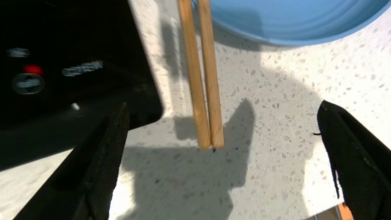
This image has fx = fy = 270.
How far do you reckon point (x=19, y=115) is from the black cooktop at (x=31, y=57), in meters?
0.035 meters

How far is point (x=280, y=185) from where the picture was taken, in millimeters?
179 millimeters

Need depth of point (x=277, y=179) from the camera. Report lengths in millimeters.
179 millimeters

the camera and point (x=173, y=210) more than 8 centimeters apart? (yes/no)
yes

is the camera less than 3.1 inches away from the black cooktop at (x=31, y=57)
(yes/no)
no

